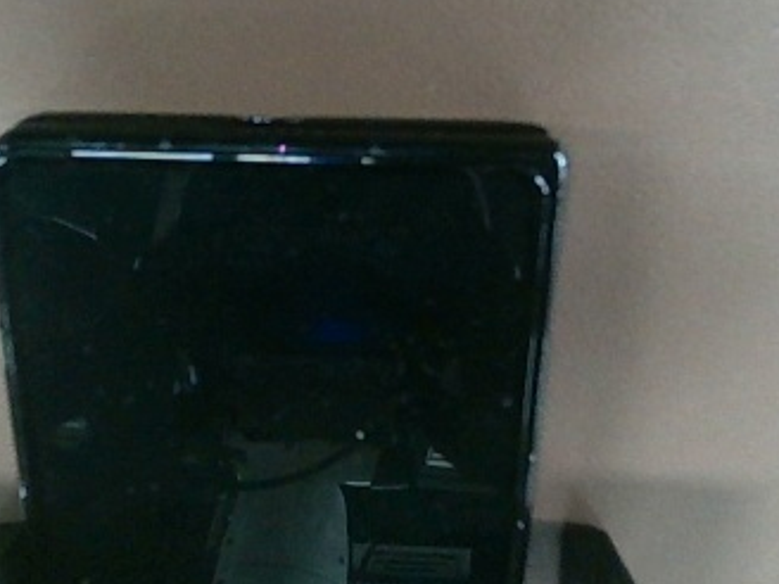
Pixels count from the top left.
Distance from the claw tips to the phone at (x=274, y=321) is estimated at 67 mm.
